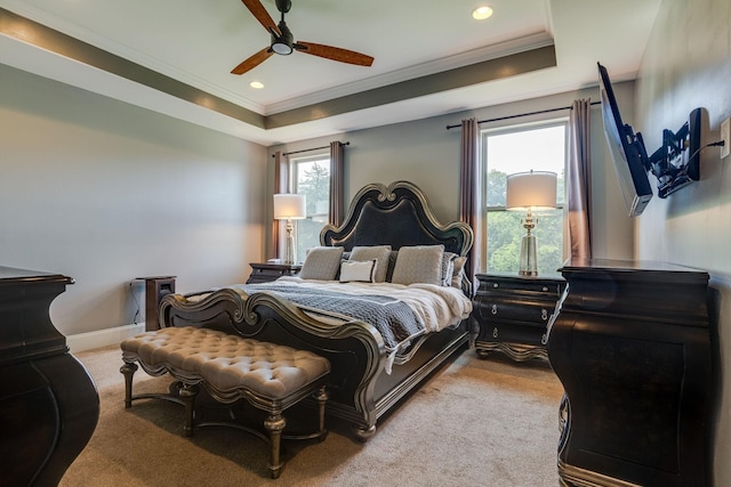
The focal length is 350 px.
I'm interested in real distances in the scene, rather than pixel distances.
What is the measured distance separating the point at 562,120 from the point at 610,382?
3176mm

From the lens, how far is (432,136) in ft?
14.4

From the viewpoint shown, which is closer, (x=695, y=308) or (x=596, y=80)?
(x=695, y=308)

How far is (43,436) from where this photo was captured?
0.88 metres

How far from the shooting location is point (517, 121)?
390cm

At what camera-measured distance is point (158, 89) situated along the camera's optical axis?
12.3 ft

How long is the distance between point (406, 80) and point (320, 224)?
245cm

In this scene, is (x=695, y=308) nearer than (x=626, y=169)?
Yes

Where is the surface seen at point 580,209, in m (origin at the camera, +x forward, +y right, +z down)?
(3.42, 2.08, -0.33)

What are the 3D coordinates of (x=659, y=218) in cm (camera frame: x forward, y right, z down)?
(230, 191, -16)

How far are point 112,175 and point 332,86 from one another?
2.68 metres

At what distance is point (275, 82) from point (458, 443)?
4.03 metres

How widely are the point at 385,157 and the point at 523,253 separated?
2.15 metres

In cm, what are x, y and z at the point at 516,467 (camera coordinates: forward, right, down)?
(178, 76, 113)

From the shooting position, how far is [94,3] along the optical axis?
279 centimetres

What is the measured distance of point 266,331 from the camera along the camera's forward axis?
2299 millimetres

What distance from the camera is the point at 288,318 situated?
213 cm

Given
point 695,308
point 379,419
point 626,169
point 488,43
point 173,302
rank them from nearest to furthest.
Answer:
1. point 695,308
2. point 626,169
3. point 379,419
4. point 173,302
5. point 488,43

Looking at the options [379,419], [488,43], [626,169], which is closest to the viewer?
[626,169]

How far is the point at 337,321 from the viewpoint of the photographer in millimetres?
2072

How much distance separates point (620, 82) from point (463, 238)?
2102mm

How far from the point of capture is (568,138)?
368cm
